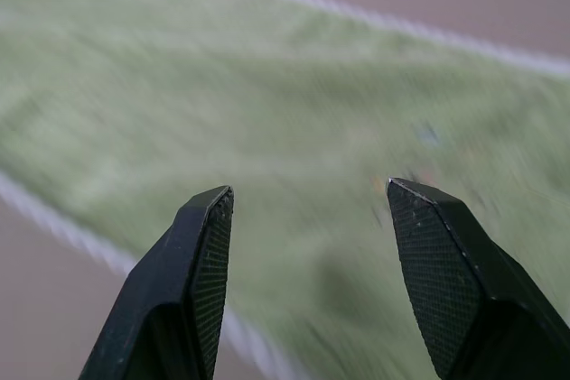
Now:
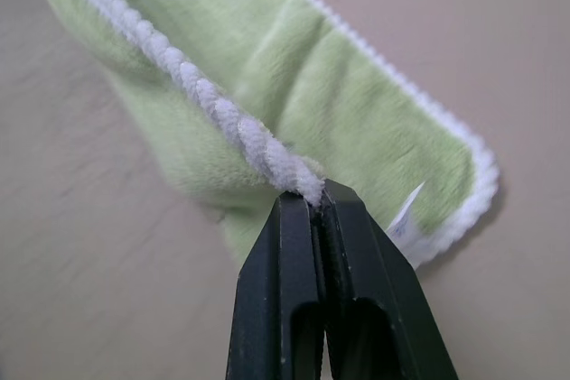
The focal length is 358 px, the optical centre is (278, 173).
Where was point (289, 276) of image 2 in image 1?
on the gripper
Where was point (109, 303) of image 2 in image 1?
out of view
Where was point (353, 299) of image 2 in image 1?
on the gripper
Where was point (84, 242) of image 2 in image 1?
out of view
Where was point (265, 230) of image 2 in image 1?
on the gripper
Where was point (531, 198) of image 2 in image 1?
hidden
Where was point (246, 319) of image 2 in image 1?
on the gripper
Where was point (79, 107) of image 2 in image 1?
out of view
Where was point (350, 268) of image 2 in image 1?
on the gripper
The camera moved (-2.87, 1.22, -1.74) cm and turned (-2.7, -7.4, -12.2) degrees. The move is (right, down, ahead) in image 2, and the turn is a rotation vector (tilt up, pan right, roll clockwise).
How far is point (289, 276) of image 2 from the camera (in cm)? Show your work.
Same point in image 1: it moves with the camera, so can't triangulate
Depth ~ 6.1 cm
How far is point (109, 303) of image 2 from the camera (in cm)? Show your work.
Same point in image 1: out of view, so can't triangulate
Depth ~ 13.9 cm
